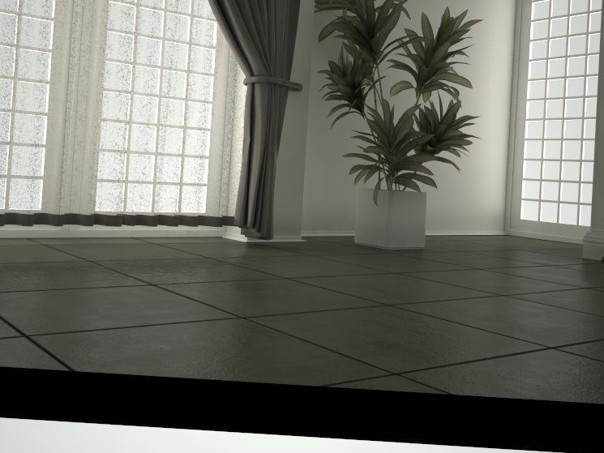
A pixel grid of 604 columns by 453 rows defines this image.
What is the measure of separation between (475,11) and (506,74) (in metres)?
0.64

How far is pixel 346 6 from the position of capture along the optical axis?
4339 millimetres

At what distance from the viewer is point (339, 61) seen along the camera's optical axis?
4551 mm

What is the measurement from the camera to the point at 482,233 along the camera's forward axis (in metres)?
6.08

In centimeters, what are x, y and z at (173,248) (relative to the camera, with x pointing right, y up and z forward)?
(-66, -11, 370)

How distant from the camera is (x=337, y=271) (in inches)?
126

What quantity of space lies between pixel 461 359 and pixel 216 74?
268 cm

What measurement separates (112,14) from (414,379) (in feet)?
9.10

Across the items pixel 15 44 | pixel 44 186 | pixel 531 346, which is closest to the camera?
pixel 531 346

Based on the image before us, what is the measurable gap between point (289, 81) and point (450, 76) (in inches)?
46.7

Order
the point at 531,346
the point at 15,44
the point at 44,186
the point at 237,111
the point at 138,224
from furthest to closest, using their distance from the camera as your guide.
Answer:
the point at 237,111 → the point at 138,224 → the point at 44,186 → the point at 15,44 → the point at 531,346

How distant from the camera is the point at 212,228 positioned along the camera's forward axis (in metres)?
4.43

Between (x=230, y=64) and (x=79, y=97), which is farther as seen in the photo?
(x=230, y=64)

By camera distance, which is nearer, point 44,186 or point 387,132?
point 44,186

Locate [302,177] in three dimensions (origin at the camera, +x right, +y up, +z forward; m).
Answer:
(0.01, 0.31, 4.49)

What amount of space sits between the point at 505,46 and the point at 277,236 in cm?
299

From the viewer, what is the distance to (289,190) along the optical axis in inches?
175

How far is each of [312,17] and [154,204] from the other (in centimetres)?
161

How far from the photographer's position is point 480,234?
602cm

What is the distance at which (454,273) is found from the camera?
3413 mm

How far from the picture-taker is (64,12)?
346 centimetres

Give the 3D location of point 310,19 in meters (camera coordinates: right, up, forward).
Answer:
(0.06, 1.30, 4.41)

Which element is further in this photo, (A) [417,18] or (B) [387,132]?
(A) [417,18]
